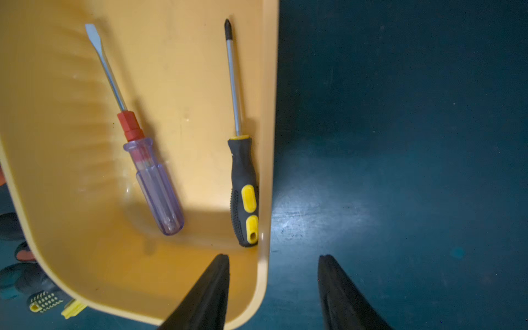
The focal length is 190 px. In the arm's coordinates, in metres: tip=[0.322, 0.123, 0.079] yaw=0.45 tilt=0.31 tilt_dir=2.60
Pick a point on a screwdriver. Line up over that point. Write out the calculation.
Screwdriver: pixel (151, 175)
Where the gripper would land: (269, 255)
Gap right in the picture ≈ -0.107 m
Gap up in the picture ≈ 0.026 m
Picture right, in the arm's axes = (cos(yaw), sin(yaw)) = (cos(0.45), sin(0.45)) = (0.900, 0.435)
Picture up, in the arm's axes = (-sin(yaw), cos(yaw)) = (-0.435, 0.900)
Move = gap right × picture right + gap up × picture up = -0.107 × (0.900, 0.435) + 0.026 × (-0.435, 0.900) = (-0.108, -0.023) m
New position = tip + move = (0.322, 0.123) + (-0.108, -0.023) = (0.214, 0.100) m
Distance to move = √((-0.108)² + (-0.023)²) = 0.110 m
Lined up already (within 0.02 m)? 0.110 ≥ 0.02, so no
